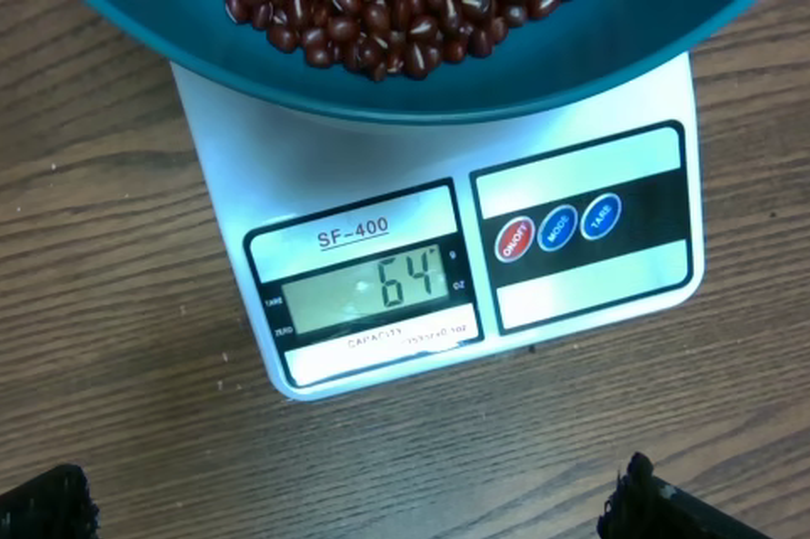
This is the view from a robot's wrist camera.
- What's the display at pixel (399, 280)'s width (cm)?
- 1.7 centimetres
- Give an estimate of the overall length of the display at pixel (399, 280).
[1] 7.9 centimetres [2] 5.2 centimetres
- [2]
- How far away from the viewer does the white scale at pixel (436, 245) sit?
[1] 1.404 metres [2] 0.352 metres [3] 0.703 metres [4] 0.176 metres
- [4]
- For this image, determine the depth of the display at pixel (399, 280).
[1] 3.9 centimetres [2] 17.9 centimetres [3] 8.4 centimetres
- [2]
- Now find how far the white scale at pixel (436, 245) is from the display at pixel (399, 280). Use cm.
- 1.7 centimetres
